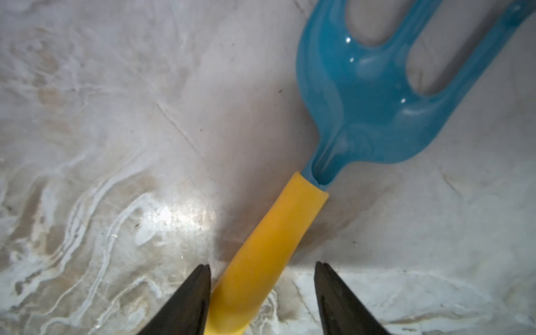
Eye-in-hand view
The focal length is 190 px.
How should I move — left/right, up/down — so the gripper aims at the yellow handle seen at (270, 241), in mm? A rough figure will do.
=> Right 2mm; up 19mm
